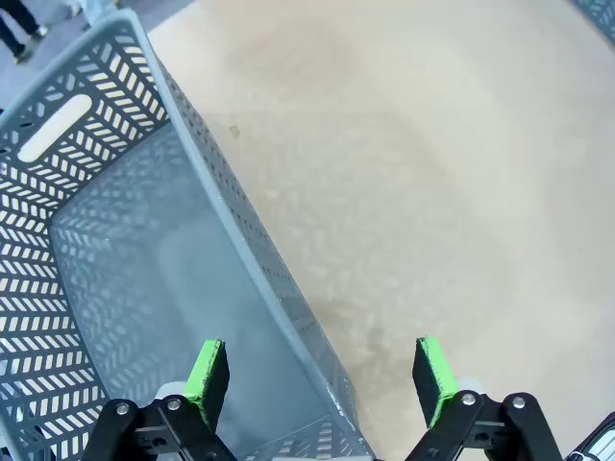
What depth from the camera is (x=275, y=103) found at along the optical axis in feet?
0.927

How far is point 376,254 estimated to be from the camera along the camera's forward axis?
0.249 meters

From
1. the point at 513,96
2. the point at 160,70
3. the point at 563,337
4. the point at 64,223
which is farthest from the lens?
the point at 64,223

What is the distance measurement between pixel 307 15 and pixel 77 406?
408 millimetres

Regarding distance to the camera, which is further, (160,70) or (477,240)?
(477,240)

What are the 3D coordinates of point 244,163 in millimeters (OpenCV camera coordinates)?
(-50, -53, 276)

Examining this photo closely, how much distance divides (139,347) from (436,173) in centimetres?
27.8

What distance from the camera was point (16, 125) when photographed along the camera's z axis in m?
0.187

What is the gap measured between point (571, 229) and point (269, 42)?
315 mm

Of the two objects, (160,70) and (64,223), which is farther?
(64,223)

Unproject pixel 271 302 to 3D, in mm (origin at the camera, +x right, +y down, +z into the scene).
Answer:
(-13, 27, 125)

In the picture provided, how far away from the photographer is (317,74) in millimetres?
282

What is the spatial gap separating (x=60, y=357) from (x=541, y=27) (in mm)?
558

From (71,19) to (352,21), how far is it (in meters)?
2.427

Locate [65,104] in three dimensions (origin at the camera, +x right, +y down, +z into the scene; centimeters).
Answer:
(-17.9, -9.3, 20.4)

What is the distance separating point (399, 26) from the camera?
28.1 cm

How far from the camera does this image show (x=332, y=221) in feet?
0.845

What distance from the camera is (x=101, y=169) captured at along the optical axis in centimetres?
28.9

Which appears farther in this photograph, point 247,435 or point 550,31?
point 550,31

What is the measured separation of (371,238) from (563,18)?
34.4 cm

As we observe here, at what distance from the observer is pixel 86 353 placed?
0.260m

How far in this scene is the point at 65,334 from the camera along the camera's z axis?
0.814ft

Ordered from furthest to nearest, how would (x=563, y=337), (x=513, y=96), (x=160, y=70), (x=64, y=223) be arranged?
1. (x=64, y=223)
2. (x=513, y=96)
3. (x=563, y=337)
4. (x=160, y=70)
